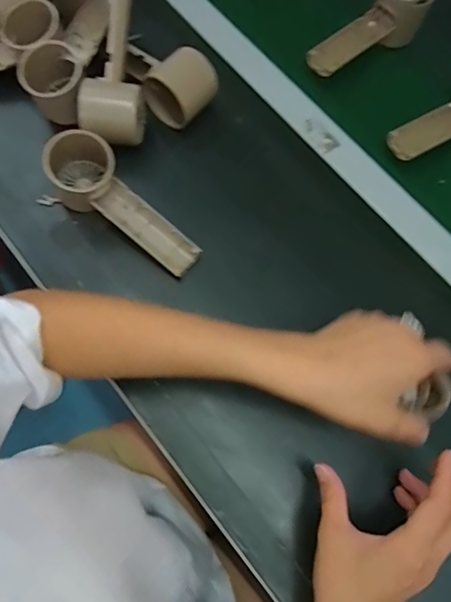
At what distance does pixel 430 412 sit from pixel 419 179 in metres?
0.31

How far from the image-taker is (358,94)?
584 millimetres

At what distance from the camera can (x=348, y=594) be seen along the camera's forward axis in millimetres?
308

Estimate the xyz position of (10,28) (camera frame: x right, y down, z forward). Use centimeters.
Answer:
(-21.9, -27.7, 46.7)

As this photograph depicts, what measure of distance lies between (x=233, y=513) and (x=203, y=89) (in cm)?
39.8

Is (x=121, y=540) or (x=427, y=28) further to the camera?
(x=427, y=28)

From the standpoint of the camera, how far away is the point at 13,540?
7.66 inches

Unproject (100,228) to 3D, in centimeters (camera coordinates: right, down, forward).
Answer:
(-11.9, -6.9, 43.5)

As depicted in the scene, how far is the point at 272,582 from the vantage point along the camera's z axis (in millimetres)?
355

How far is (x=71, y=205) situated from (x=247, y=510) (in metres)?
0.32

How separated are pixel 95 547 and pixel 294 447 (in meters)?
0.21

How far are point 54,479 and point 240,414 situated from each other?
0.607ft

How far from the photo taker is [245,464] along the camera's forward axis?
0.39 metres

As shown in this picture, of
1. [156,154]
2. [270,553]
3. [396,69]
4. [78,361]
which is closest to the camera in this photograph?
[78,361]

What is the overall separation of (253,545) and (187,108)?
0.40m

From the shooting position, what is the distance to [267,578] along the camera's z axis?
14.01 inches

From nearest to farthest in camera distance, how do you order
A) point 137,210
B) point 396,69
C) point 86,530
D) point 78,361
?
point 86,530, point 78,361, point 137,210, point 396,69

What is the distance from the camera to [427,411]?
1.141ft

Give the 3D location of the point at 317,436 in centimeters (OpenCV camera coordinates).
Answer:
(8.0, 11.8, 40.0)

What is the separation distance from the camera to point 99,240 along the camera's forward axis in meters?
0.43

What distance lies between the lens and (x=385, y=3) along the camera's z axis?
517mm

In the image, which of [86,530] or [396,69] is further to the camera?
[396,69]

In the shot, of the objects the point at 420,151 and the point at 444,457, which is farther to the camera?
the point at 420,151
